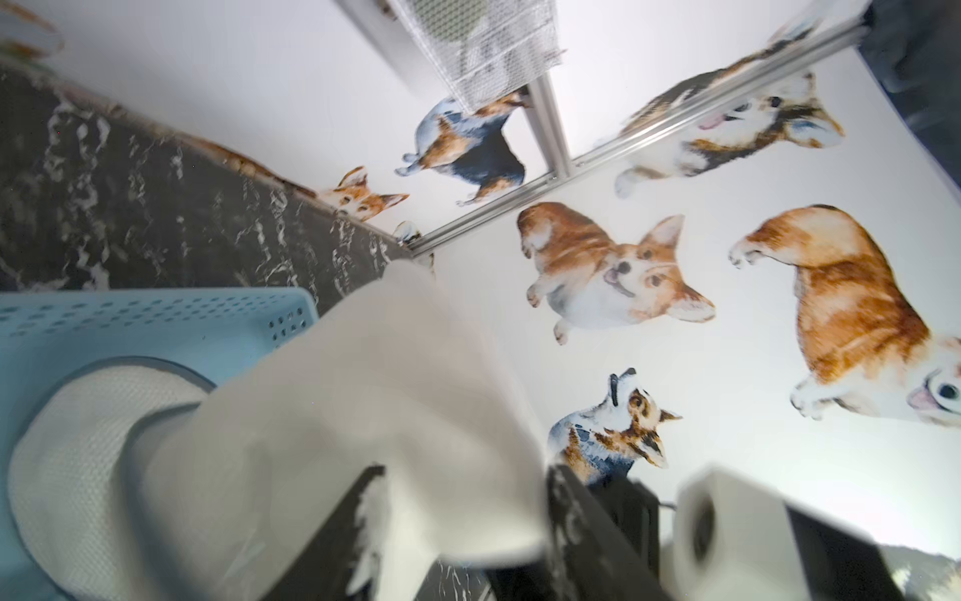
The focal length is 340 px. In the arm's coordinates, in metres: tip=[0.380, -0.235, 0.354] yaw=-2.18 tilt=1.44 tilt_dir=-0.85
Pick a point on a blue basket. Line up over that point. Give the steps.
Blue basket: at (208, 330)
Spot straight below the gripper: (470, 483)
Gap right in the picture ≈ 0.013 m (measured in the arm's xy plane; from this camera angle, the point appears left of the landing spot)
Gap up in the picture ≈ 0.205 m
Picture right, in the arm's axes = (cos(yaw), sin(yaw)) = (cos(-2.18), sin(-2.18)) = (-0.572, -0.820)
Picture up, in the arm's axes = (-sin(yaw), cos(yaw)) = (0.820, -0.572)
Move = gap right × picture right + gap up × picture up = 0.013 × (-0.572, -0.820) + 0.205 × (0.820, -0.572) = (0.161, -0.128) m
Goal = tip + move = (0.380, -0.235) + (0.161, -0.128) = (0.541, -0.363) m
Distance to move = √(0.161² + (-0.128)²) = 0.206 m
Already lined up (within 0.02 m)? 0.206 ≥ 0.02, so no
